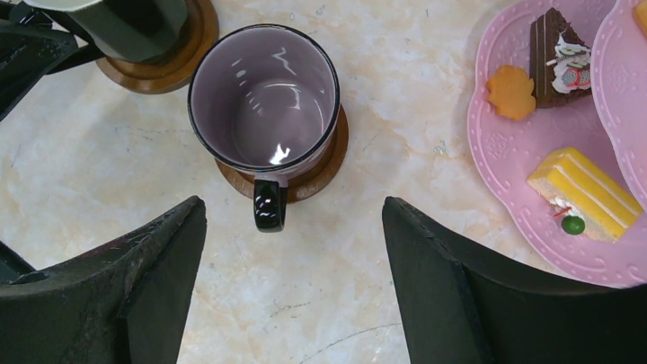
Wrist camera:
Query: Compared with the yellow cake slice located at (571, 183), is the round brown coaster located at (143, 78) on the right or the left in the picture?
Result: left
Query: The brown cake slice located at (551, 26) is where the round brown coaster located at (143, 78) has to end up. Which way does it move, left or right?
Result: right
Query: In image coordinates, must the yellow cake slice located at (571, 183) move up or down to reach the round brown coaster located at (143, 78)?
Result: up
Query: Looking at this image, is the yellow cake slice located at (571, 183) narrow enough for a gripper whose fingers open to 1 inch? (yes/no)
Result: no
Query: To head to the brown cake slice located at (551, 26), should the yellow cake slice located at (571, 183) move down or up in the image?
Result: up
